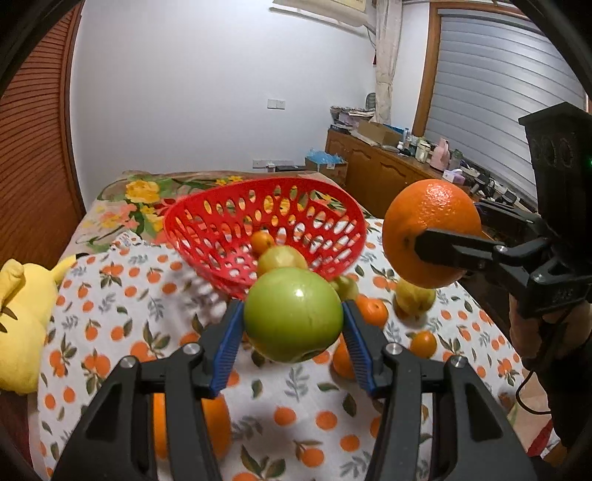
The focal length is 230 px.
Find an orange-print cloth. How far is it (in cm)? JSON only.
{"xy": [111, 296], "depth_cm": 23.5}
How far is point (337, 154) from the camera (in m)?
2.06
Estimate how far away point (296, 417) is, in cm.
16.8
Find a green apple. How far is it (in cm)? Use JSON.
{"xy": [292, 315], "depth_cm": 9.4}
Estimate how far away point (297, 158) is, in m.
2.26
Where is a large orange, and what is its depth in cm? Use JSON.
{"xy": [218, 422], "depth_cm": 11.7}
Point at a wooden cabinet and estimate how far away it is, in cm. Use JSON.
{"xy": [385, 170], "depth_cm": 155.6}
